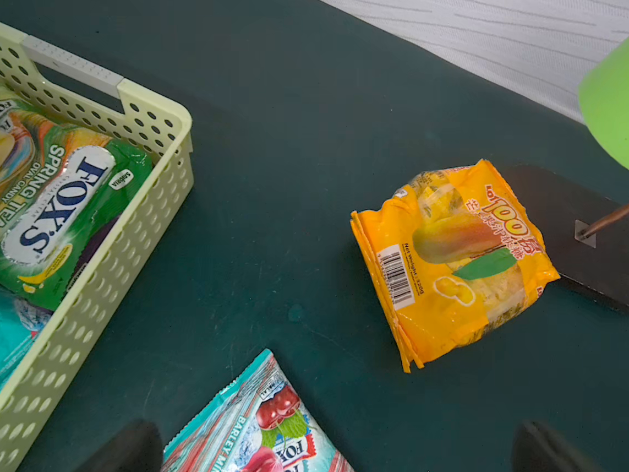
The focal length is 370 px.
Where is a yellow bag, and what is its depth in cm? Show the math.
Position in the image: (460, 266)
Edges: (413, 179), (486, 331)
Size in the image = sqrt((486 - 413)^2 + (331 - 179)^2) = 169 px
Real size ≈ 14.5 cm
Depth = focal length * real size / size in the image = 370 * 14.5 / 169 = 31.7 cm
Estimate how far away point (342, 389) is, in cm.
31.6
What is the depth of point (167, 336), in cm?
30.3
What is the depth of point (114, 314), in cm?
30.2
